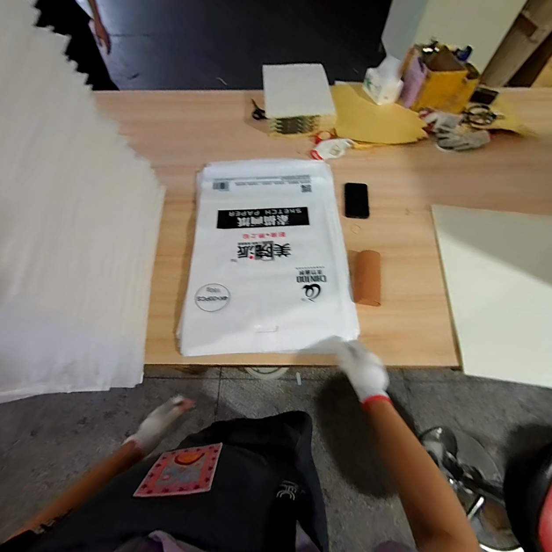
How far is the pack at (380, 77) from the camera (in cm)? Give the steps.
Opposite edges: (389, 54), (389, 104)
Actual size ≈ 20.8 cm
Size in pixels = 104 − 54 = 50 px
Focal length ≈ 250 px
Depth = focal length × actual size ÷ size in pixels = 250 × 20.8 ÷ 50 = 104.0 cm
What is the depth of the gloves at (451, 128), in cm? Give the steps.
Opposite edges: (426, 127), (490, 138)
Actual size ≈ 24.8 cm
Size in pixels = √((490 − 426)² + (138 − 127)²) = 65 px
Depth = focal length × actual size ÷ size in pixels = 250 × 24.8 ÷ 65 = 95.4 cm
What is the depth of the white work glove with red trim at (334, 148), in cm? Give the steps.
Opposite edges: (309, 152), (353, 145)
Actual size ≈ 16.7 cm
Size in pixels = √((353 − 309)² + (152 − 145)²) = 45 px
Depth = focal length × actual size ÷ size in pixels = 250 × 16.7 ÷ 45 = 92.8 cm
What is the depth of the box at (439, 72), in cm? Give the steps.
Opposite edges: (401, 76), (480, 76)
Actual size ≈ 31.6 cm
Size in pixels = 480 − 401 = 79 px
Depth = focal length × actual size ÷ size in pixels = 250 × 31.6 ÷ 79 = 100.0 cm
